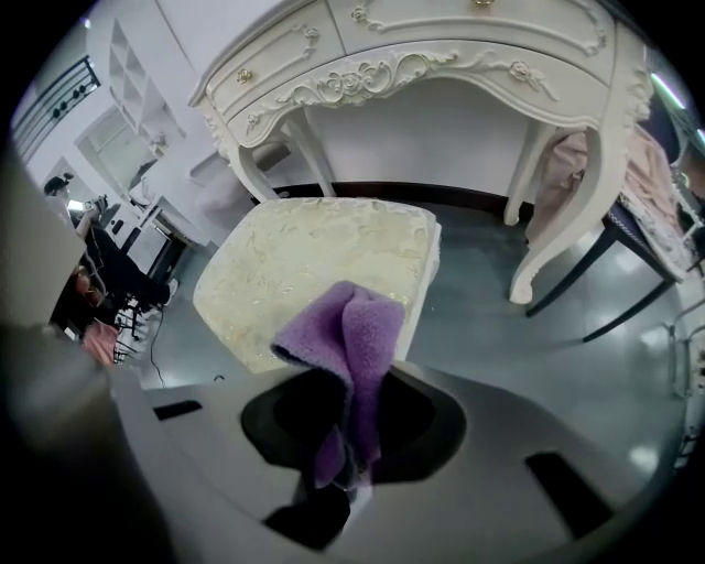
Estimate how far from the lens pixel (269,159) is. 59.0 cm.
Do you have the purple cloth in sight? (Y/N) Y.
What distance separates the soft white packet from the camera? Not in frame.
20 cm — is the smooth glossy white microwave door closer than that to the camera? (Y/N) Not in this picture.
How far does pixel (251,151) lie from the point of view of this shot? 41.3 cm.
